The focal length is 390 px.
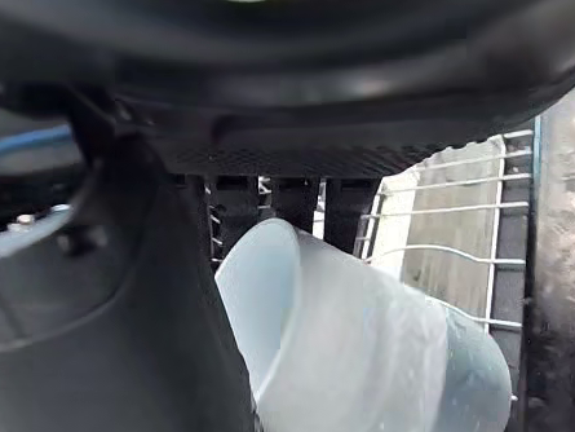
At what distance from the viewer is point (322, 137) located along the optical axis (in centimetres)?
7.5

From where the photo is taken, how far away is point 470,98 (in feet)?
0.221

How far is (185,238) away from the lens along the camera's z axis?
65 millimetres

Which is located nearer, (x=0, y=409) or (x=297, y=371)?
(x=0, y=409)

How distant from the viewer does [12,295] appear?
5.1 cm

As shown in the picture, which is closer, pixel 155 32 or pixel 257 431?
pixel 155 32

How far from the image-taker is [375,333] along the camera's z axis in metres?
0.116

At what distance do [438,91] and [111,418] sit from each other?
74 mm

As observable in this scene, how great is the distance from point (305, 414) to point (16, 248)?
0.089 m

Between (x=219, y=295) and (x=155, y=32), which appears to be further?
(x=219, y=295)

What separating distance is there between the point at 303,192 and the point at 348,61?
72mm

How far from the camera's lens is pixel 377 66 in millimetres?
62

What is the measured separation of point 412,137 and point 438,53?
0.018 meters

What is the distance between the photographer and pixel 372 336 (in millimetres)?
116

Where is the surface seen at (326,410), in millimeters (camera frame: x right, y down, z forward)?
(11, 56, 112)

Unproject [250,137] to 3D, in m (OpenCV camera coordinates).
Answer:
(-0.007, -0.014, 0.071)

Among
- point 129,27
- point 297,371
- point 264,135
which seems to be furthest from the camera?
point 297,371

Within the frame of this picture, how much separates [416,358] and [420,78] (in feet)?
0.293

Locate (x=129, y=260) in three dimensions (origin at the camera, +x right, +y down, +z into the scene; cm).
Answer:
(-2.3, 0.6, 5.5)

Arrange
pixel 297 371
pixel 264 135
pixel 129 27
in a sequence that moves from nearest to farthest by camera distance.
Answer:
pixel 129 27, pixel 264 135, pixel 297 371

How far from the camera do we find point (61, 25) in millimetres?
48

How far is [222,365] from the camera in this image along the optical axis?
0.242 feet

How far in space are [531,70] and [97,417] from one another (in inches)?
3.43
